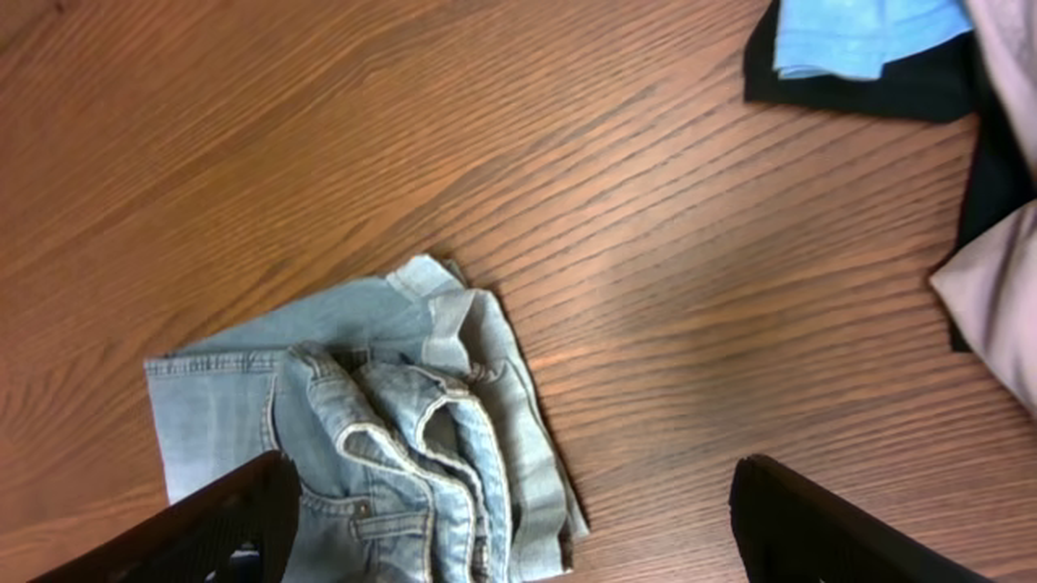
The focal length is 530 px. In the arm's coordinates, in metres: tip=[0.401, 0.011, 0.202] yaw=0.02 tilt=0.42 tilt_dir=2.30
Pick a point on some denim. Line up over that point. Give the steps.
Denim: pixel (373, 381)
Going straight down, the gripper lands at: (621, 310)
Error right in the picture ≈ -0.141 m
Error up in the picture ≈ -0.045 m
Picture right, in the arm's axes = (cos(yaw), sin(yaw)) = (cos(0.02), sin(0.02)) = (1.000, 0.020)
Picture up, in the arm's axes = (-sin(yaw), cos(yaw)) = (-0.020, 1.000)
Move = error right × picture right + error up × picture up = -0.141 × (1.000, 0.020) + (-0.045) × (-0.020, 1.000) = (-0.140, -0.048) m
Goal = tip + move = (0.401, 0.011) + (-0.140, -0.048) = (0.261, -0.037) m
Distance to move = √((-0.140)² + (-0.048)²) = 0.148 m
Already lined up (within 0.02 m)? 0.148 ≥ 0.02, so no
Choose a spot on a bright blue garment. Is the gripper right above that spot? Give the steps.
Bright blue garment: pixel (840, 38)
Going straight down, the gripper lands at: (621, 310)
Error right in the picture ≈ 0.094 m
Error up in the picture ≈ 0.129 m
Picture right, in the arm's axes = (cos(yaw), sin(yaw)) = (cos(0.02), sin(0.02)) = (1.000, 0.020)
Picture up, in the arm's axes = (-sin(yaw), cos(yaw)) = (-0.020, 1.000)
Move = error right × picture right + error up × picture up = 0.094 × (1.000, 0.020) + 0.129 × (-0.020, 1.000) = (0.091, 0.131) m
Goal = tip + move = (0.401, 0.011) + (0.091, 0.131) = (0.492, 0.142) m
Distance to move = √(0.091² + 0.131²) = 0.160 m
Lined up (within 0.02 m)? 0.160 ≥ 0.02, so no
